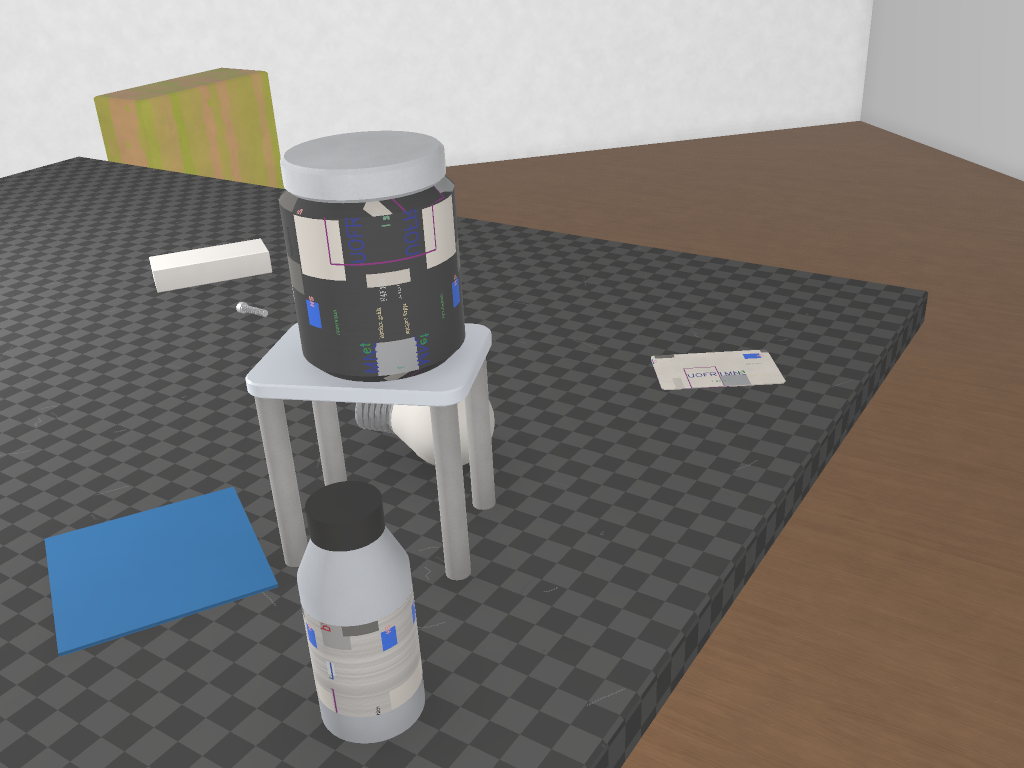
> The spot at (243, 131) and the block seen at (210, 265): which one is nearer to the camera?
The block seen at (210, 265)
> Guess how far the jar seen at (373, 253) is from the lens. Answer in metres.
0.442 meters
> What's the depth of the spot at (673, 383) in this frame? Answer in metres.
0.697 meters
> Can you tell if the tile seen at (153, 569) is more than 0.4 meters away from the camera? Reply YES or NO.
YES
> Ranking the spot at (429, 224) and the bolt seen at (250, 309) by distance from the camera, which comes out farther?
The bolt seen at (250, 309)
